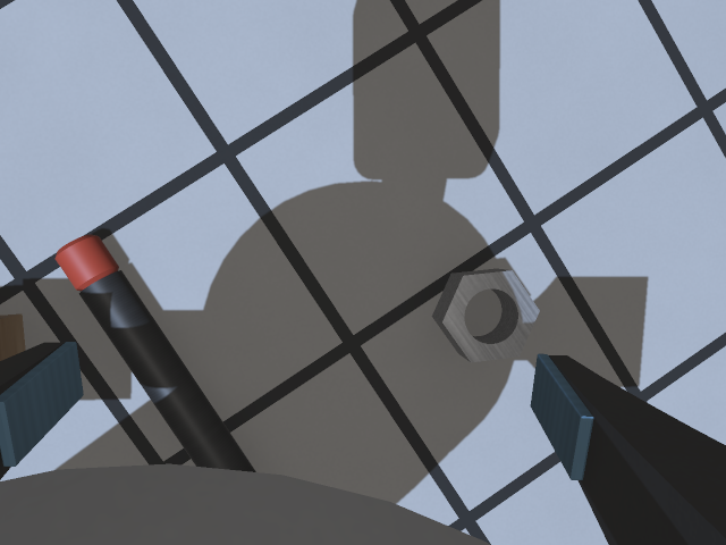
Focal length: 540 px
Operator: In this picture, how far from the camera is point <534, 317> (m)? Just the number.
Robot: 0.120
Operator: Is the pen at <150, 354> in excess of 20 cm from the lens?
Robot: no
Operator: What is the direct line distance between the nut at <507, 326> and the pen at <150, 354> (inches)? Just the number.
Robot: 3.1
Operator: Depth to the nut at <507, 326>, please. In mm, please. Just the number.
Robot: 124
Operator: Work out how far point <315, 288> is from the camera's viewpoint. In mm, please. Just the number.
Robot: 125
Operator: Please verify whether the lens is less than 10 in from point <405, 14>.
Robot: yes
